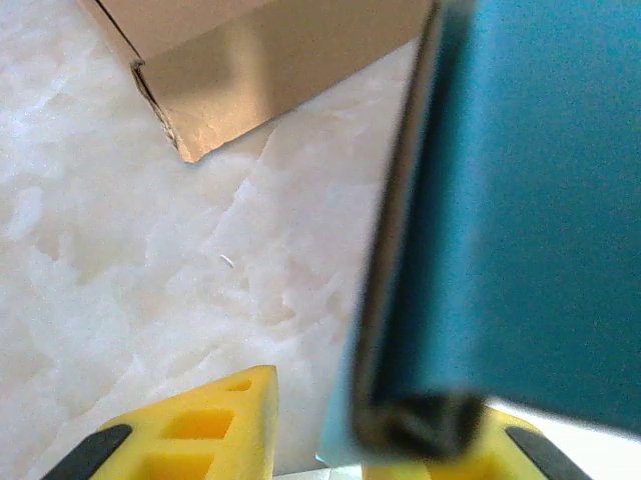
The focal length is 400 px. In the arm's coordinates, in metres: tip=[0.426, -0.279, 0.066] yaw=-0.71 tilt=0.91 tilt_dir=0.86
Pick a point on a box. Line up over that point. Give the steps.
Box: pixel (218, 67)
Spot straight below the gripper: (317, 401)
Offset right in the picture ≈ -0.037 m
Offset up in the picture ≈ 0.115 m
Picture right, in the arm's axes = (cos(yaw), sin(yaw)) = (cos(-0.71), sin(-0.71)) = (0.758, -0.652)
Picture up, in the arm's axes = (-sin(yaw), cos(yaw)) = (0.652, 0.758)
Move = offset right × picture right + offset up × picture up = -0.037 × (0.758, -0.652) + 0.115 × (0.652, 0.758) = (0.047, 0.111) m
Goal = tip + move = (0.426, -0.279) + (0.047, 0.111) = (0.473, -0.168) m
Length of the move = √(0.047² + 0.111²) = 0.121 m
Lined up before moving (within 0.02 m)? 0.121 ≥ 0.02, so no
